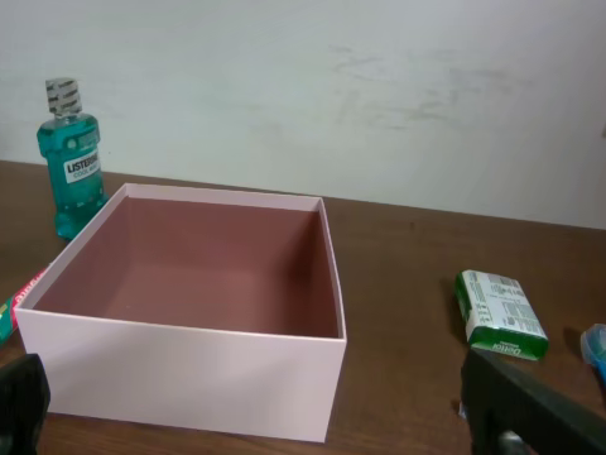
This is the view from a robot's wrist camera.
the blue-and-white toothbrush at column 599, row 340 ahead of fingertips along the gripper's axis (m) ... 0.197
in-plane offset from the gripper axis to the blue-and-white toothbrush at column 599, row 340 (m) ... right 0.293, then down 0.155
